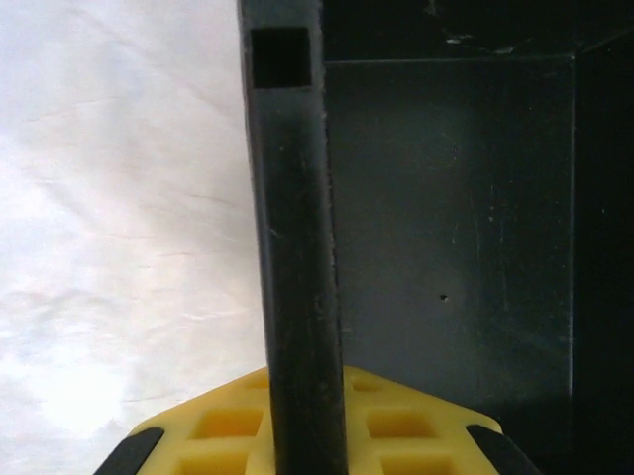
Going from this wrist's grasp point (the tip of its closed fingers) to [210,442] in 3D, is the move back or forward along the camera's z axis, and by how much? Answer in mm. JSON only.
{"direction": "back", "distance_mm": 35}

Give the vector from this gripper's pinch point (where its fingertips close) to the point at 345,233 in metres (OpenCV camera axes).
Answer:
(0.010, -0.037, 0.032)

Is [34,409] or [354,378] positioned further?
[34,409]

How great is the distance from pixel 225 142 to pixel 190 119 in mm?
13

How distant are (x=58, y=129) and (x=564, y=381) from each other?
18.7 centimetres

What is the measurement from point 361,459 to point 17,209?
120 mm

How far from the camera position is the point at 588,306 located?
129mm

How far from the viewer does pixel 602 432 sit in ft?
0.42

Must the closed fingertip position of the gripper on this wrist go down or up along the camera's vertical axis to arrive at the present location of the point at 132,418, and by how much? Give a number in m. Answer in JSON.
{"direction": "down", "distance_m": 0.024}

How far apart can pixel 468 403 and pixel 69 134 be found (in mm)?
157

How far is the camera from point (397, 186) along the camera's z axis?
124 millimetres

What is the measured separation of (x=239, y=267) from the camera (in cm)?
12.7

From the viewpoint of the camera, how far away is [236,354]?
5.12 inches

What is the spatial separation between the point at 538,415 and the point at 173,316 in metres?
0.13

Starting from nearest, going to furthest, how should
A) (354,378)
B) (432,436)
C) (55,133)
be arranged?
(432,436), (354,378), (55,133)

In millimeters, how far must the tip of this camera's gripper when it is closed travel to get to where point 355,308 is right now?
39

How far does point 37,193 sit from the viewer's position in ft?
0.38

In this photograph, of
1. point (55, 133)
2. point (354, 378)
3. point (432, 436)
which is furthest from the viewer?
point (55, 133)

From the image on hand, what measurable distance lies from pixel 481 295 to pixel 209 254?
0.09 m

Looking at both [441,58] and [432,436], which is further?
[441,58]

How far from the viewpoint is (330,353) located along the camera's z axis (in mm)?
48

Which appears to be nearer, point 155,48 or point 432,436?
point 432,436

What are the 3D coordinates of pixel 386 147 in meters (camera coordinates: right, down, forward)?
(0.024, -0.029, 0.123)

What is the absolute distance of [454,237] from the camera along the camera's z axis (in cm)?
12.8

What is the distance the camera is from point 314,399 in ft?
0.16

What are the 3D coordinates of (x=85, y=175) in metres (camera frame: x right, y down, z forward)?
(-0.069, -0.019, 0.117)

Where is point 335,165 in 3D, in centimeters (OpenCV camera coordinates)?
(0.8, -2.3, 12.2)
